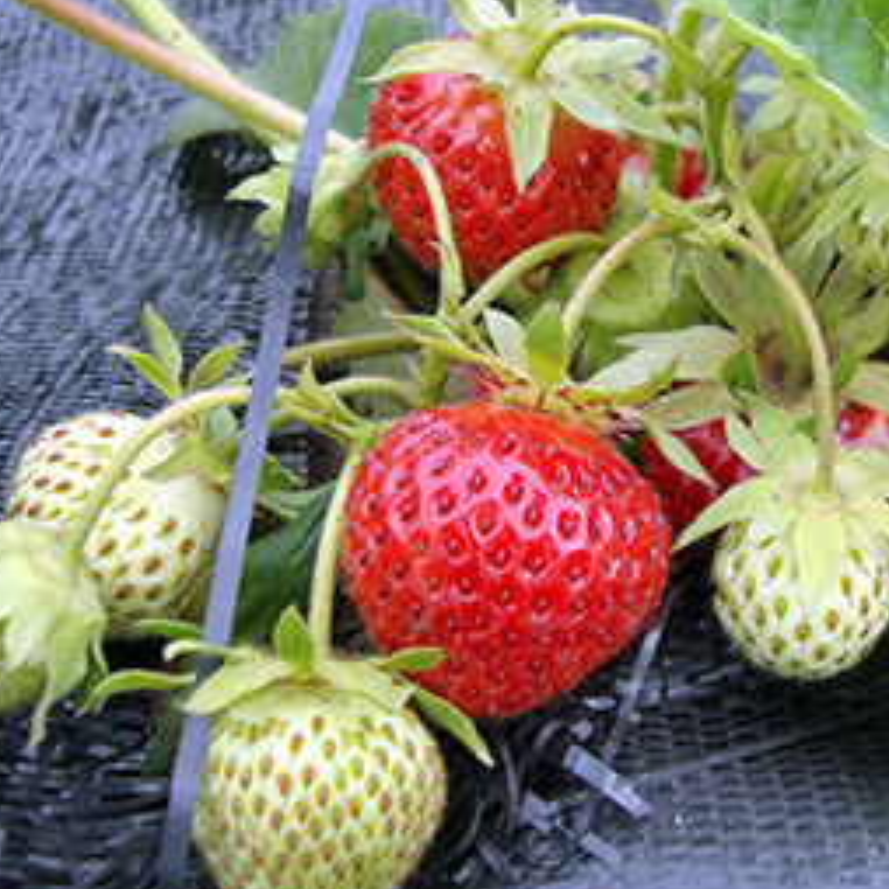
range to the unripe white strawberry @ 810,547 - 25 centimeters.
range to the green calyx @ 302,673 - 24 centimeters.
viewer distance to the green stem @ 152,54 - 30 centimeters.
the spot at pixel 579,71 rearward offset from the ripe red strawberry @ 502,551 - 4 centimeters.
